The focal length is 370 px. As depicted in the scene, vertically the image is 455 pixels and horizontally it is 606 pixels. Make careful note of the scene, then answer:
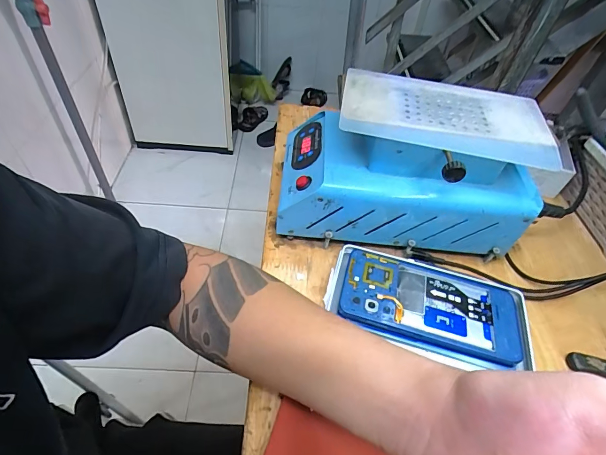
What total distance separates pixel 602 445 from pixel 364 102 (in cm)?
27.6

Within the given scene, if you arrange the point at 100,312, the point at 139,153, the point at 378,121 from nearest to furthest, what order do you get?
the point at 100,312 → the point at 378,121 → the point at 139,153

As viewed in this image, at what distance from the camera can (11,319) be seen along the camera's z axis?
21.5cm

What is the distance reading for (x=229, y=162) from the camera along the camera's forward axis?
5.325ft

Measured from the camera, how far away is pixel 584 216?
444 millimetres

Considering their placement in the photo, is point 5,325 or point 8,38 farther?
point 8,38

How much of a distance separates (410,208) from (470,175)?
6.2cm

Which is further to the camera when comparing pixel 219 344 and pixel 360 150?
pixel 360 150

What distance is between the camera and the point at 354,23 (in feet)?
3.052

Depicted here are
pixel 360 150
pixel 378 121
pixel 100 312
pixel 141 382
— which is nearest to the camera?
pixel 100 312

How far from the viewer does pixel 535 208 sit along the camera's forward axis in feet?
1.116

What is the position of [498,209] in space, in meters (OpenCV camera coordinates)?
(0.178, -0.017, 0.341)

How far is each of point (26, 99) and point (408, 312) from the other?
135.7cm

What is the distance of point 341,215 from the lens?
35.7 cm

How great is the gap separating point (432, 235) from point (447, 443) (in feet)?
0.756

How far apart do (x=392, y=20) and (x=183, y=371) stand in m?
1.083

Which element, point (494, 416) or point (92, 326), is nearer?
point (494, 416)

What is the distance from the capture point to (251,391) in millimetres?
293

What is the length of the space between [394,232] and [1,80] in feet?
4.330

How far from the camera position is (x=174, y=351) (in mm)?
1026

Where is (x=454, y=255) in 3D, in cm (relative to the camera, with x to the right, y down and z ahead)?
(16.1, 3.0, 39.7)

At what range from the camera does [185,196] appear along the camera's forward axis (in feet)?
5.093

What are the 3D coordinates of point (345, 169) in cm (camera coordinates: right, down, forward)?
(4.1, -5.5, 35.2)
